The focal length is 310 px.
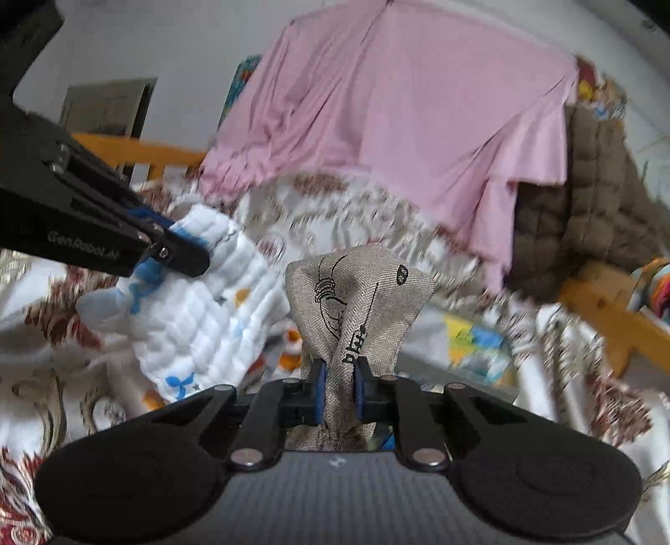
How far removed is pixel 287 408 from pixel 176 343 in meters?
0.109

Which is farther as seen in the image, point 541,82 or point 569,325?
point 541,82

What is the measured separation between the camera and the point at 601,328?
487 millimetres

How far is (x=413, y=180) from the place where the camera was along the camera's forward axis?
1042mm

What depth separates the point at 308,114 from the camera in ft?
3.364

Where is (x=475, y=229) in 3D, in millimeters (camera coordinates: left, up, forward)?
(-381, 177, 801)

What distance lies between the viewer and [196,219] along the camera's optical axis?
0.166 metres

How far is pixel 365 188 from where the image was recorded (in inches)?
31.50

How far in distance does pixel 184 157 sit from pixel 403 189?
28.71 inches

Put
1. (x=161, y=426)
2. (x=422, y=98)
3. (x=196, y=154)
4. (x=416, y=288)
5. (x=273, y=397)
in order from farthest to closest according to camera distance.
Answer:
(x=422, y=98)
(x=196, y=154)
(x=416, y=288)
(x=273, y=397)
(x=161, y=426)

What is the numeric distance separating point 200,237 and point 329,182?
26.57 inches

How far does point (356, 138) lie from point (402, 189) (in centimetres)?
24.8

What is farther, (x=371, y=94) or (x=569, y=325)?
(x=371, y=94)

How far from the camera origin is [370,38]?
940mm

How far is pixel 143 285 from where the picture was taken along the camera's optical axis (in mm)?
153

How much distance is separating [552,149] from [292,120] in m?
0.900

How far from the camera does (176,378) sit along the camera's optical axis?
16.3 cm

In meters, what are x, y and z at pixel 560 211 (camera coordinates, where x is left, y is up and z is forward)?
(-0.620, 0.227, 0.686)

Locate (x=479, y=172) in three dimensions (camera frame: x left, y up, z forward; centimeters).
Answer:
(-49.4, 42.2, 95.8)

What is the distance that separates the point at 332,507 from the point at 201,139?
4.851 feet

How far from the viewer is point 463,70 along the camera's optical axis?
3.047ft

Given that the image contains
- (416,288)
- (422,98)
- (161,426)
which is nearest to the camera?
(161,426)

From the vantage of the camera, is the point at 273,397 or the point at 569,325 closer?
the point at 273,397
